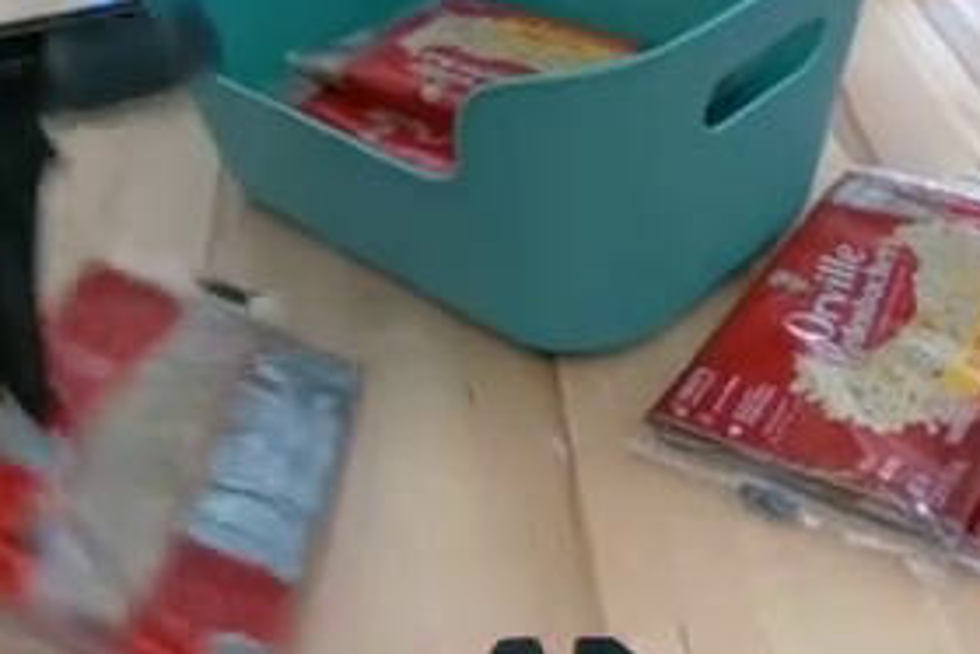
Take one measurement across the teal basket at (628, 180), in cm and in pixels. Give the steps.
Physical size ≈ 24.0 cm
Opposite edges: (197, 101), (831, 101)
Size in the image = 831 - 197 = 634 px
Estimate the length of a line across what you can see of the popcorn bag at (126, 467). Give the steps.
Physical size ≈ 9.7 cm
Opposite edges: (4, 414), (312, 549)
Size in the image = sqrt((312 - 4)^2 + (549 - 414)^2) = 336 px
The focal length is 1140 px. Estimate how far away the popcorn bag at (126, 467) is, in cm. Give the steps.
Distance = focal length * physical size / size in the image = 1140 * 9.7 / 336 = 32.9 cm
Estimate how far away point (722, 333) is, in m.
0.382
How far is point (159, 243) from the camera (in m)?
0.500
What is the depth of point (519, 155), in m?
0.336
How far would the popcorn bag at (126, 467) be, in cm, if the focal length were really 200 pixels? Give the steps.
Distance = focal length * physical size / size in the image = 200 * 9.7 / 336 = 5.8 cm
